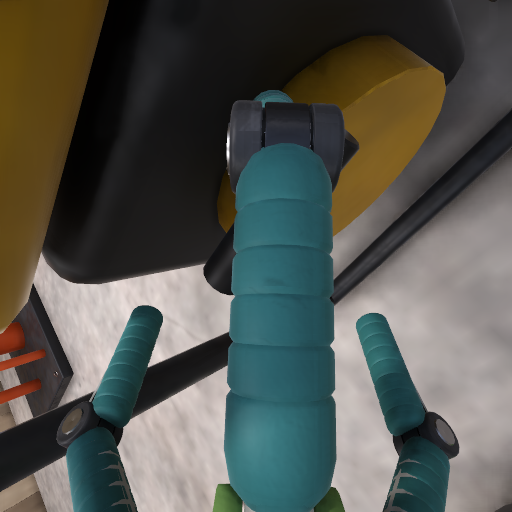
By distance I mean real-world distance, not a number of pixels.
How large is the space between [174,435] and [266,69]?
89.3 centimetres

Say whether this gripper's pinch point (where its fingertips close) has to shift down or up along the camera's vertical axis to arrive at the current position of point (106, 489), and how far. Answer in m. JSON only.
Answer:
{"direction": "down", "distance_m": 0.056}

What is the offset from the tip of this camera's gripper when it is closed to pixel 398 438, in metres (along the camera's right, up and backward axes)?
(0.046, -0.058, 0.019)

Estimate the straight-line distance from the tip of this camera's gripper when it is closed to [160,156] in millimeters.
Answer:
93

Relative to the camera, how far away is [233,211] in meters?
0.230

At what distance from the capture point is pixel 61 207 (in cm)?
19.7

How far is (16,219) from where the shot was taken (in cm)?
12.2

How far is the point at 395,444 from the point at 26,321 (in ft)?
5.221

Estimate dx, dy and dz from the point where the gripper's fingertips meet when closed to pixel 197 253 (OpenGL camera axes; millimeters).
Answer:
(-54, 7, -159)

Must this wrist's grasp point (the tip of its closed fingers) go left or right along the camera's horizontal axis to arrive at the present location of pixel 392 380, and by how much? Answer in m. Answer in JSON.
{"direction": "right", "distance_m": 0.047}

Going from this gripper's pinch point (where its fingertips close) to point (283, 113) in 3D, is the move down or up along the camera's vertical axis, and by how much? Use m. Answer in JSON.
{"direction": "up", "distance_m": 0.024}

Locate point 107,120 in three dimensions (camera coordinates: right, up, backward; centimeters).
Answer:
(-7.3, 6.6, -16.0)

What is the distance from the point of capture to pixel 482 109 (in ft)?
1.206

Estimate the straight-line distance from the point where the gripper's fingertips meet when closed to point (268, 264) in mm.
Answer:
92

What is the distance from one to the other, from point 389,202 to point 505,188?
0.125m

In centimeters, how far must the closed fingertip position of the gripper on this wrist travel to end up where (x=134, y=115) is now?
9.9

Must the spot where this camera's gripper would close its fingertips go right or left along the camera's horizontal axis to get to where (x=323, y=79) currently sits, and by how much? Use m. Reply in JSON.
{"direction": "right", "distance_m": 0.036}

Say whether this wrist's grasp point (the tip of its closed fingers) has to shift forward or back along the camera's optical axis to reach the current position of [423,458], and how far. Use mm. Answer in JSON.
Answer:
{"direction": "back", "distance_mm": 34}

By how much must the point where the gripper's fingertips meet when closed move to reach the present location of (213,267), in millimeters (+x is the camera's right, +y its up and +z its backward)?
(-25, -2, -43)

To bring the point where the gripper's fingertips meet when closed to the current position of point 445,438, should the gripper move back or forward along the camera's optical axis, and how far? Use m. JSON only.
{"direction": "back", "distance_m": 0.027}
